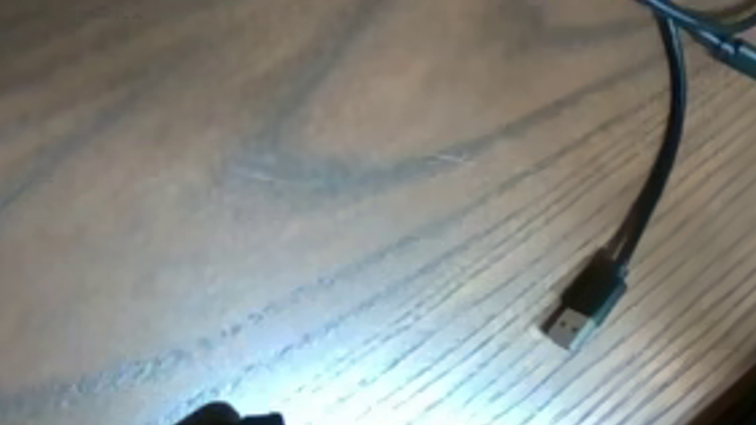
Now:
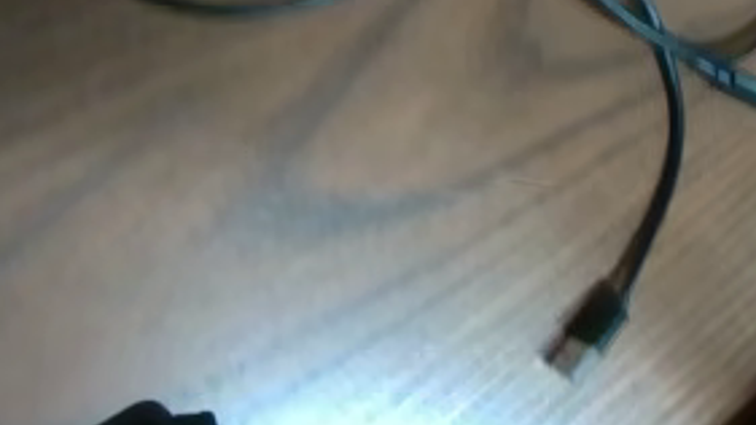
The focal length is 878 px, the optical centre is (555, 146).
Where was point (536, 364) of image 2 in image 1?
[532, 332]
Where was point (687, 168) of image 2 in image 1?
[688, 139]
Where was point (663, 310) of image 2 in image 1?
[661, 281]
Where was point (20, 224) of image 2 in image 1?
[10, 178]
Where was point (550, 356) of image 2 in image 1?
[546, 325]
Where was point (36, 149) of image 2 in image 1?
[27, 102]
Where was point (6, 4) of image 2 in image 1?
out of view
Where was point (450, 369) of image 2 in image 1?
[444, 335]
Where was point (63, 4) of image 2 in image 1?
out of view
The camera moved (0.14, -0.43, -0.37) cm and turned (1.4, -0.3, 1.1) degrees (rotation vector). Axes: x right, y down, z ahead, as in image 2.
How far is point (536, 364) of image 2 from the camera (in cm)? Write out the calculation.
Same point in image 1: (532, 332)
Lens distortion: small
Without the rotation = (532, 332) rotated by (-1.4, 0.3, -1.1) degrees = (540, 355)
Shift in y = 355 - 364 = -9 px, too small to triangulate
Depth ≈ 29.8 cm
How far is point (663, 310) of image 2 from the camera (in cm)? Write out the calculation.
Same point in image 1: (661, 281)
Lens distortion: small
Without the rotation = (661, 281) rotated by (-1.4, 0.3, -1.1) degrees = (669, 301)
Shift in y = 301 - 310 = -9 px, too small to triangulate
Depth ≈ 32.2 cm
